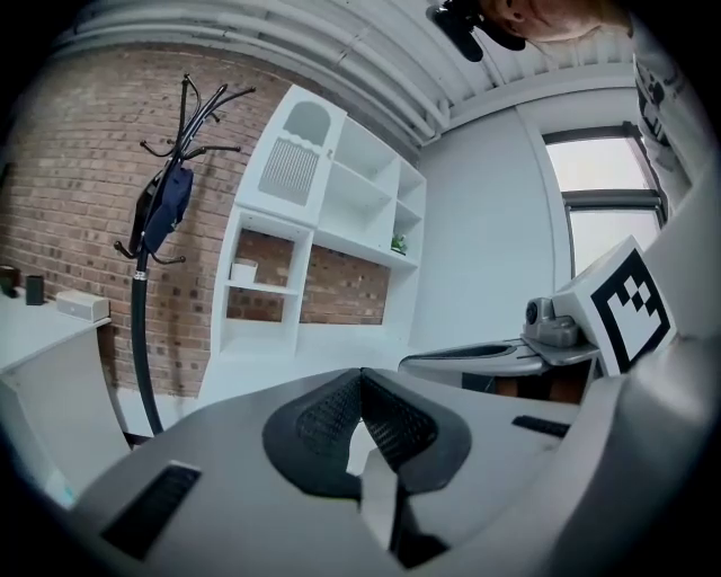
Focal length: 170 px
From this vantage point, how far off is point (421, 144)?
About 134.4 cm.
closest to cam between point (338, 166) and point (300, 160)?
Point (300, 160).
How far into the scene is point (359, 269), counting from the camera?
About 116.8 cm.
As seen in the photo, which lies farther from the camera: point (208, 211) or point (464, 311)?
Point (464, 311).
Find the real distance, not the image one, between point (208, 211) and point (359, 269).
About 93.9 cm.
How far back from the lens is point (232, 282)?
About 48.3 cm.
